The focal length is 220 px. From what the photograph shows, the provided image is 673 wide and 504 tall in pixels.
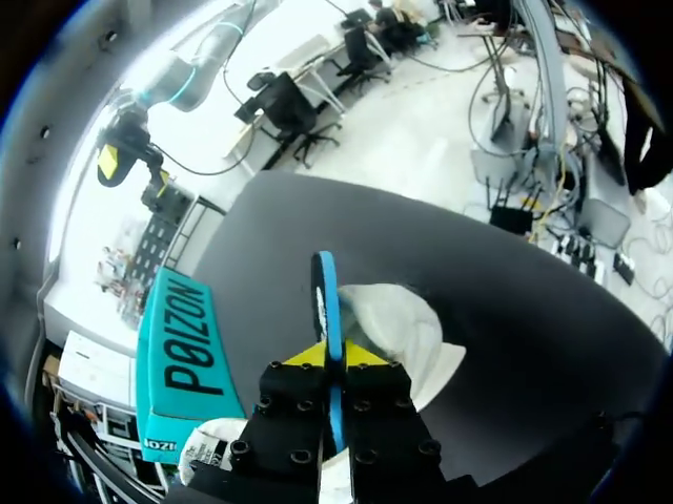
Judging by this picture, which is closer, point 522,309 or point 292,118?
point 522,309

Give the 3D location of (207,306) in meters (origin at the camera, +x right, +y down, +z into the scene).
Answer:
(-0.319, 0.117, 0.467)

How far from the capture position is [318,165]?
208.9 cm

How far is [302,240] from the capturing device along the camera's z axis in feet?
1.187

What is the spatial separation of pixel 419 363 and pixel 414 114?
2068 millimetres

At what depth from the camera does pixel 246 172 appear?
2.644m

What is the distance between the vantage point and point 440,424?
0.137m

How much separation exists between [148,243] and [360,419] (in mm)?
2850

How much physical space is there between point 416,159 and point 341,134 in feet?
3.669

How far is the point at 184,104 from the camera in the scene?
31.0 cm

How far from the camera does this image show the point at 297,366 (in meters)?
0.090

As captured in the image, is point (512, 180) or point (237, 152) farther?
point (237, 152)

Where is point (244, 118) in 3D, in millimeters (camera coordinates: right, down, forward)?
(-1120, -1676, 2088)

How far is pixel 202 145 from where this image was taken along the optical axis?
212.1 centimetres

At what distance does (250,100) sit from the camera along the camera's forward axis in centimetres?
194.6

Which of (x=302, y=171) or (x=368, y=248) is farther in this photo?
(x=302, y=171)

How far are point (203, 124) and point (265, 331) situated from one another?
2.902 meters
